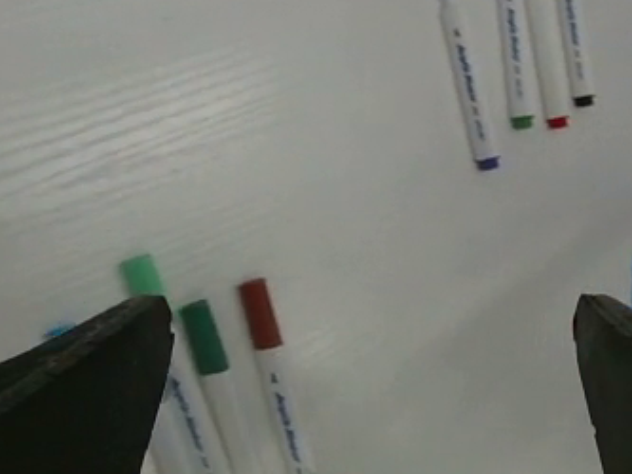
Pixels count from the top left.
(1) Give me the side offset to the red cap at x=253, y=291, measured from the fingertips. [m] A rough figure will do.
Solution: Just about 0.06m left.
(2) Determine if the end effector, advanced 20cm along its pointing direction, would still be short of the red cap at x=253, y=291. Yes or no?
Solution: no
